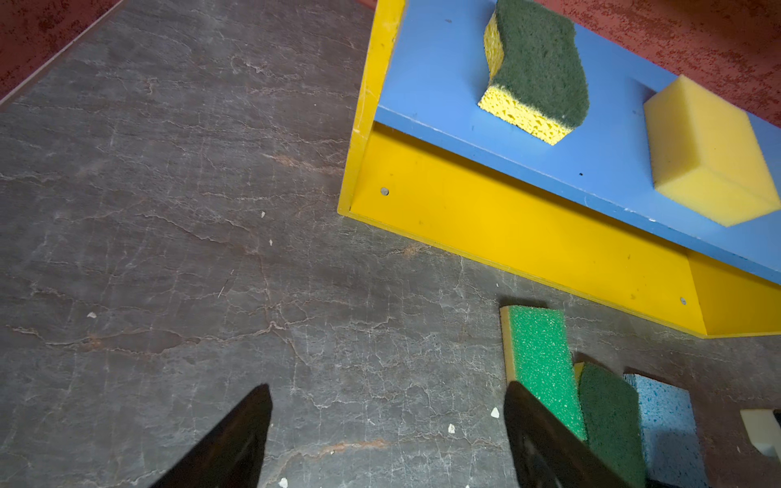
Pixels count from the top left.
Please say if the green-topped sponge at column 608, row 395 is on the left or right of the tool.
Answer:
That's right.
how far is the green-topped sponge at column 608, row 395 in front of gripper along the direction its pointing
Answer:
11.9 cm.
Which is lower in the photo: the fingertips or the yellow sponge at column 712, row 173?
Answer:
The fingertips are lower in the photo.
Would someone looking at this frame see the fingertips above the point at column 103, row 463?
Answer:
Yes.
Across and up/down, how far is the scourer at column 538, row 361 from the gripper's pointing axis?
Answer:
The alignment correction needed for the scourer at column 538, row 361 in the end effector's frame is 15.2 cm to the right and 13.4 cm down.
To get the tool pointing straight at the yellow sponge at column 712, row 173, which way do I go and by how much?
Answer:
22.7 cm to the right and 4.2 cm up, then it's aligned.
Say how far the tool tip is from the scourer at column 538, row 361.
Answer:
It's 24.1 cm.
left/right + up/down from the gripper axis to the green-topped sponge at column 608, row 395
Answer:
The alignment correction needed for the green-topped sponge at column 608, row 395 in the tool frame is 22.5 cm to the right and 16.6 cm down.
